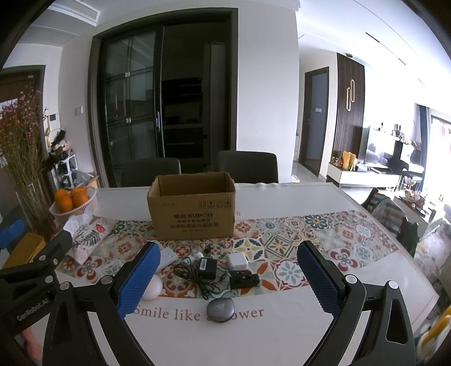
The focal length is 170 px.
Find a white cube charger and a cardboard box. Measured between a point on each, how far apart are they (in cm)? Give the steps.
White cube charger: at (237, 261), depth ≈ 38.9 cm
Cardboard box: at (188, 206), depth ≈ 43.2 cm
Offset in the image plane ≈ 17.5 cm
Depth offset = 43.2 − 38.9 = 4.3 cm
Distance = √(offset in the image plane² + depth offset²) = √(17.5² + 4.3²) = 18.0 cm
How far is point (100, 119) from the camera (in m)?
1.373
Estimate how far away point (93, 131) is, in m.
1.343
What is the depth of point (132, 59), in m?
1.149
